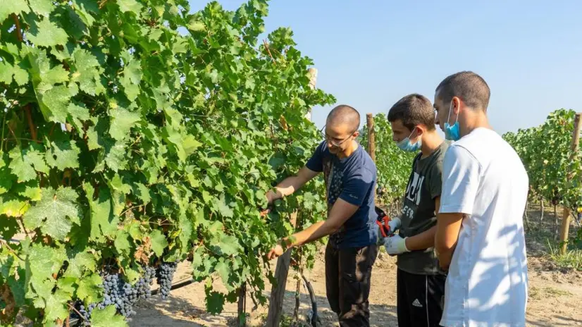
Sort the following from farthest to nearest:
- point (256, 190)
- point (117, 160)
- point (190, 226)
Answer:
point (256, 190), point (190, 226), point (117, 160)

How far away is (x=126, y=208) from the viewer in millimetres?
2461

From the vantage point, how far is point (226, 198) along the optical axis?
307 centimetres

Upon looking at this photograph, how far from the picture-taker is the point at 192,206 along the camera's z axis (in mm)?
2727

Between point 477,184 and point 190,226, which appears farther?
point 190,226

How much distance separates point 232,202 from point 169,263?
1.65 feet

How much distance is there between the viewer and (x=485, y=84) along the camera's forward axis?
2.25 meters

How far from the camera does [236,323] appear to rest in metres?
5.32

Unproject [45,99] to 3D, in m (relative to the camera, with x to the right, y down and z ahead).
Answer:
(-0.70, -0.18, 1.51)

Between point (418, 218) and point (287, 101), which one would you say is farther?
point (287, 101)

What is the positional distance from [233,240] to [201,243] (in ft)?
0.57

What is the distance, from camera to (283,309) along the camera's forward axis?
6125mm

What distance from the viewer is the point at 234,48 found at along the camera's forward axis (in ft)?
10.5

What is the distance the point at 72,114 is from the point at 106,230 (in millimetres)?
451

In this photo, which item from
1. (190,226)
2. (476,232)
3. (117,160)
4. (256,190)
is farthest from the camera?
(256,190)

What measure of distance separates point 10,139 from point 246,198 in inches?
73.6

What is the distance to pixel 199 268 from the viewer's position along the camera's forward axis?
290cm

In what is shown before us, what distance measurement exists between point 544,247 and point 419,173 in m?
9.41

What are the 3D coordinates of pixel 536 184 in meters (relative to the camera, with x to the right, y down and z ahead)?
(6.22, 0.53, 13.39)

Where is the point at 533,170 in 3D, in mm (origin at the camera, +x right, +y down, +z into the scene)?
(6055, 167, 13219)

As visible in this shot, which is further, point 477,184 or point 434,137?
point 434,137

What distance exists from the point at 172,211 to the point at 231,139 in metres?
0.69

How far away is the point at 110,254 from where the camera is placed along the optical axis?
2.41 metres
